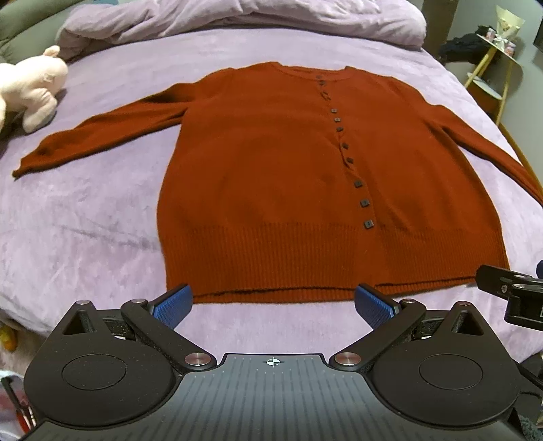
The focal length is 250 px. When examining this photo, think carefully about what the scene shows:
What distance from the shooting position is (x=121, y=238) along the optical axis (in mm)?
261

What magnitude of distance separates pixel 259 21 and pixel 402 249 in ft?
2.998

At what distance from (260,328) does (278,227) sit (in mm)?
103

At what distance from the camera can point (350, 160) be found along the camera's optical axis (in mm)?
317

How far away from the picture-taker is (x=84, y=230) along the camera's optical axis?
260 mm

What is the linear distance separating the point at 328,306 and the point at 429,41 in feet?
12.483

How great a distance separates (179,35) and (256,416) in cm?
104.1

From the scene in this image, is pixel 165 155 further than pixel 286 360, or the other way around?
pixel 165 155

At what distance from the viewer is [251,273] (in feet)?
0.781

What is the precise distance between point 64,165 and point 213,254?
0.334 m

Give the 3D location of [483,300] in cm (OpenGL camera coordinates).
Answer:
(27.6, -9.9, -23.4)

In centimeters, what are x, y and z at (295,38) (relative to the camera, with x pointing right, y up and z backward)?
(7.2, 58.4, -63.9)

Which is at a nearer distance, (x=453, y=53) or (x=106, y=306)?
(x=106, y=306)

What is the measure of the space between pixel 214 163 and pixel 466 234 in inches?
13.36

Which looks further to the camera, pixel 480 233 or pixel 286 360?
pixel 480 233

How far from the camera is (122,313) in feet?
0.263

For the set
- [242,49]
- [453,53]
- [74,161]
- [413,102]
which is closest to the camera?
[74,161]

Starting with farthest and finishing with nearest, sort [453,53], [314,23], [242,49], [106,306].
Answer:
1. [453,53]
2. [314,23]
3. [242,49]
4. [106,306]

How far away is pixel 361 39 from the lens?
707 mm

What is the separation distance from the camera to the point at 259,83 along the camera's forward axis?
429 millimetres

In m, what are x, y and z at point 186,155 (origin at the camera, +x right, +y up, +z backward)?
(-0.113, 0.091, -0.312)

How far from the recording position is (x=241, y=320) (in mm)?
223

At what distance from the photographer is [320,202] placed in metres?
0.278
